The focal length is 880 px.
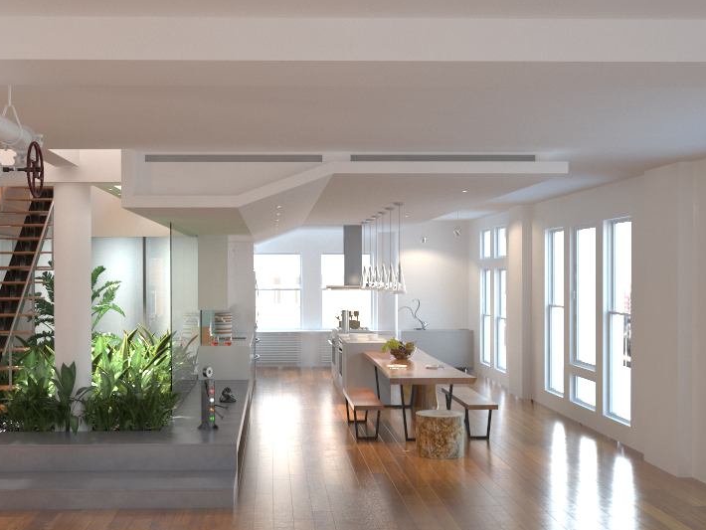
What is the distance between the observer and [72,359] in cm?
766

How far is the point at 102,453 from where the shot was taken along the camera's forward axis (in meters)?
7.05

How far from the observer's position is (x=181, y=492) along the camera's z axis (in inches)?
257

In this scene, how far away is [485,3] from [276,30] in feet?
2.71

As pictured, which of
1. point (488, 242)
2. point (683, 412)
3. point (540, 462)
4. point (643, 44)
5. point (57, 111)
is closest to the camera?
point (643, 44)

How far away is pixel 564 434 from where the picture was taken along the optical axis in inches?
385

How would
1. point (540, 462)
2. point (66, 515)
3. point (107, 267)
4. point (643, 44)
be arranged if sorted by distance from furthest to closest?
point (107, 267) → point (540, 462) → point (66, 515) → point (643, 44)

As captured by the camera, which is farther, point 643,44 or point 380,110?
point 380,110

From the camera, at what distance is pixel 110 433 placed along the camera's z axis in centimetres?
756

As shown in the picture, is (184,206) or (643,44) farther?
(184,206)

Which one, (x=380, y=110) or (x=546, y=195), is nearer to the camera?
(x=380, y=110)

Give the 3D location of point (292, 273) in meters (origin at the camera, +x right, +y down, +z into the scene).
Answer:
(-1.15, 0.17, 16.76)

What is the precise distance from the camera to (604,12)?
3.60 meters

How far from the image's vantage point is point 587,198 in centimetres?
1030

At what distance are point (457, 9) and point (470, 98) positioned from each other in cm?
136

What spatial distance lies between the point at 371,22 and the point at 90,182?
4764 mm

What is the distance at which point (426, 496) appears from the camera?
697 cm

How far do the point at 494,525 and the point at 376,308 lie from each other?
34.8 ft

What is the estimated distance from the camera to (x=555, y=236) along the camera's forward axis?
11.8m

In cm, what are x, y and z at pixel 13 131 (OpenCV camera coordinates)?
(-154, -61, 393)

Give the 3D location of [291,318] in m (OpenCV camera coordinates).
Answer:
(-1.16, 1.02, 16.71)

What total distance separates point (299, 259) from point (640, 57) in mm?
13243

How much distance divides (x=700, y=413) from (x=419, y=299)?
8861mm
